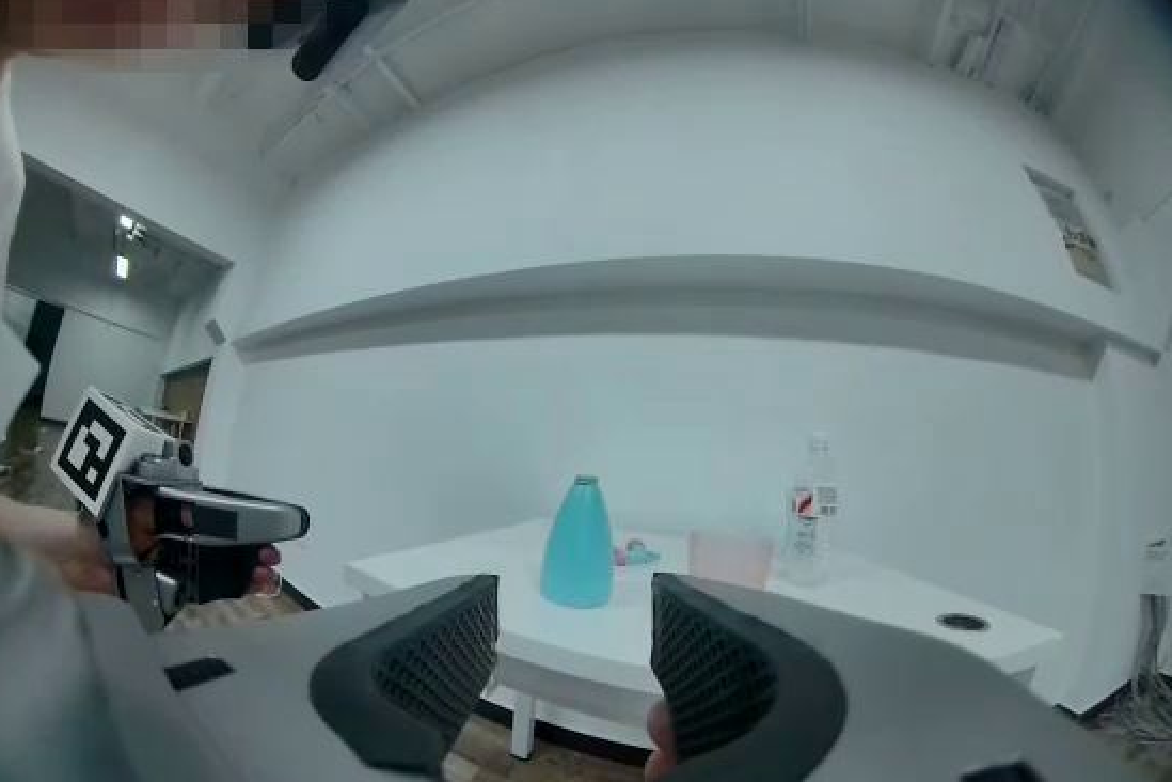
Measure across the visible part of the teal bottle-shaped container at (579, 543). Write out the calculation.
Actual size ≈ 7.0 cm
Opposite edges: (547, 542), (611, 542)
Size in pixels = 611 - 547 = 64 px
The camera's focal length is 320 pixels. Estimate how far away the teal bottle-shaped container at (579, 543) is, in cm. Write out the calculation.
Depth = focal length · actual size / size in pixels = 320 · 7.0 / 64 = 35.0 cm
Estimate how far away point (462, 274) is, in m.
1.00
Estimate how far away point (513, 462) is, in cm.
97.9
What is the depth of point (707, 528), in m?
0.78
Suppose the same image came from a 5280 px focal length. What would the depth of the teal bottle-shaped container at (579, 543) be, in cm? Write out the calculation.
Depth = focal length · actual size / size in pixels = 5280 · 7.0 / 64 = 577.5 cm
